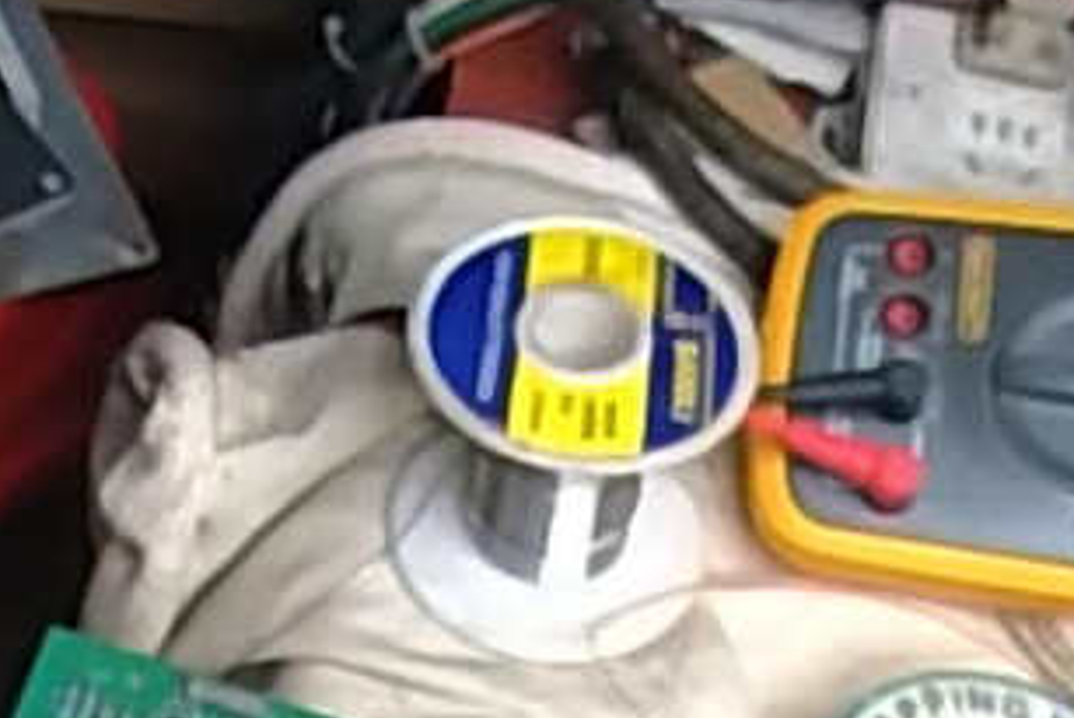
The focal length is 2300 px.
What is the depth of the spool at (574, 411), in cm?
46.0
